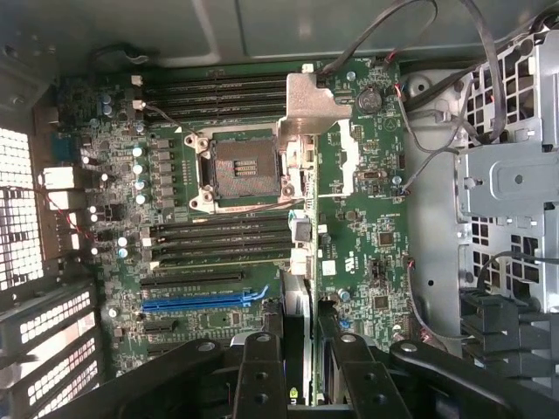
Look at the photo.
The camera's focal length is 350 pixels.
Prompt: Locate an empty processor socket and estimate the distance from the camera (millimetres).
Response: (240, 171), 304 millimetres

